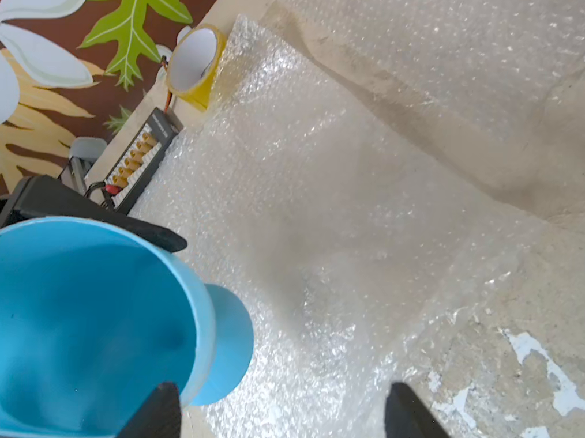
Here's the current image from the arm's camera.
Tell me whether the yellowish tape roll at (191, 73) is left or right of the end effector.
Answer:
left
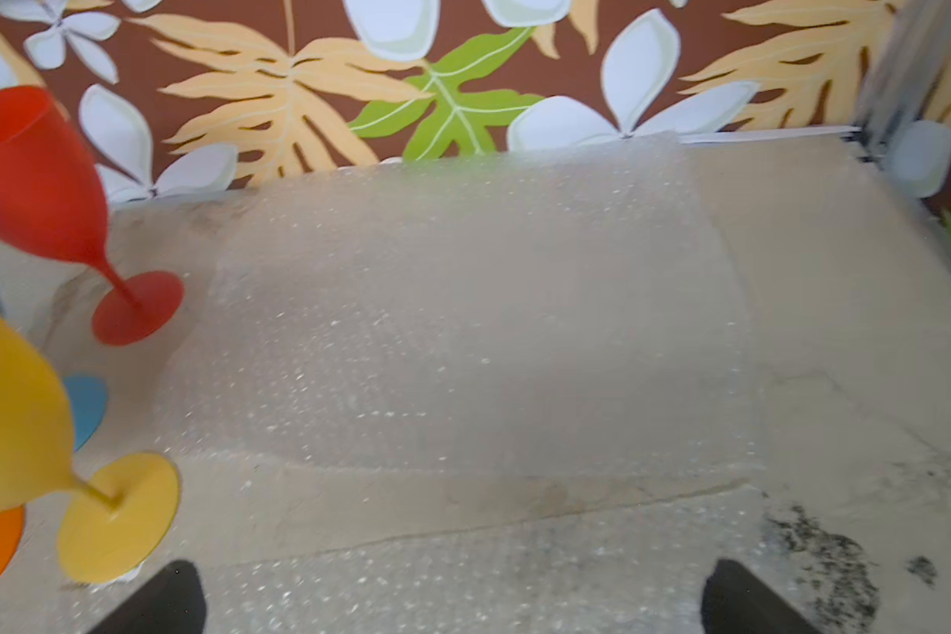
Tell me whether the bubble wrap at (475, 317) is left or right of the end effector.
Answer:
right
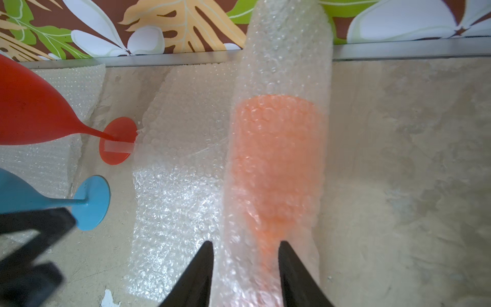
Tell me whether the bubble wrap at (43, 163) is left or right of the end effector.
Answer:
left
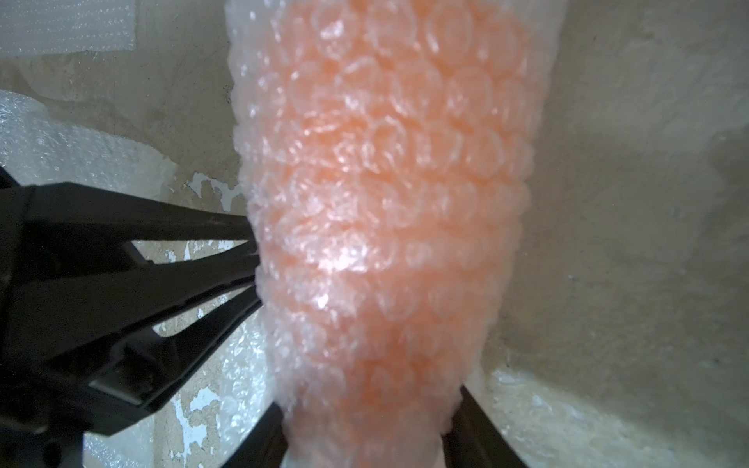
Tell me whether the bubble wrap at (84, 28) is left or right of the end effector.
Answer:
left
